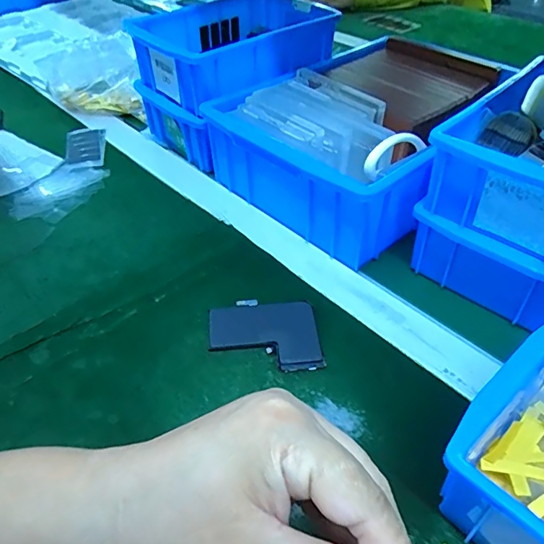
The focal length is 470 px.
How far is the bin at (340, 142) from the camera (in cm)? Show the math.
Edges: (446, 51), (330, 256)
Physical size ≈ 23.0 cm
Size in the image = √((446 − 330)² + (256 − 51)²) = 236 px
Depth = focal length × physical size ÷ size in the image = 470 × 23.0 ÷ 236 = 45.8 cm
